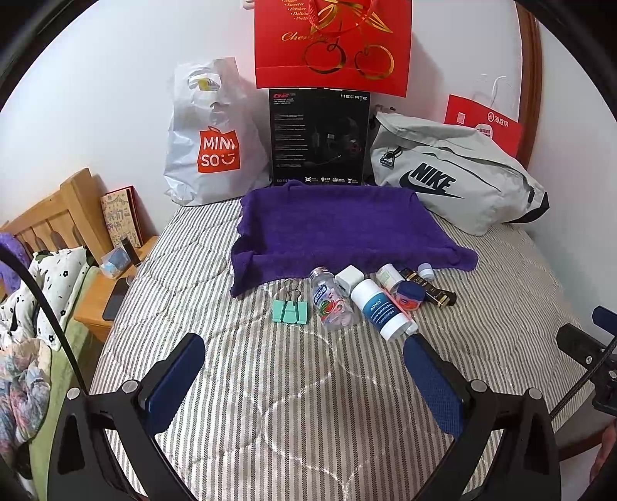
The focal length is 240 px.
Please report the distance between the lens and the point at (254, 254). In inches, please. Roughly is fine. 12 inches
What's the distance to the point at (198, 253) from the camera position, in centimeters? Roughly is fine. 38 centimeters
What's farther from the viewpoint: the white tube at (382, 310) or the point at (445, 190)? the point at (445, 190)
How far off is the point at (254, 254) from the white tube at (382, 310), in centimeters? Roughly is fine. 18 centimeters
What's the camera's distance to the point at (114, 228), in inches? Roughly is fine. 25 inches
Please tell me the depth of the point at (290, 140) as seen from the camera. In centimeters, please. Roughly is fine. 46 centimeters
